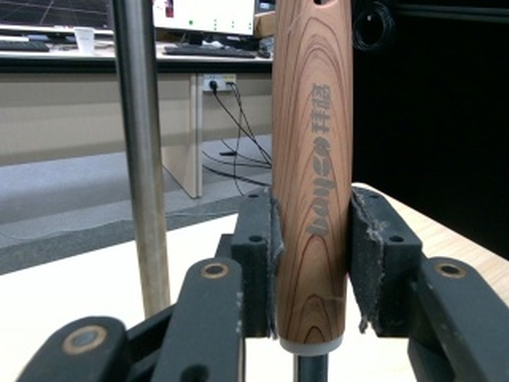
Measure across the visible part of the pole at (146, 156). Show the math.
Actual span: about 1.7 cm
Edge pixels: (127, 158), (162, 155)
Apparent span = sqrt((162 - 127)^2 + (158 - 155)^2) = 35 px
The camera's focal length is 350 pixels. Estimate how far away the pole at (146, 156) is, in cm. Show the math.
Distance from the camera = focal length * actual span / apparent span = 350 * 1.7 / 35 = 17.0 cm
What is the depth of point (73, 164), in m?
2.029
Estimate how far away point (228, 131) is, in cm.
177.9
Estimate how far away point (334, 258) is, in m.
0.096
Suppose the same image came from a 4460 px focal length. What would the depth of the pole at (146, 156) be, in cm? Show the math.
Distance from the camera = focal length * actual span / apparent span = 4460 * 1.7 / 35 = 216.6 cm
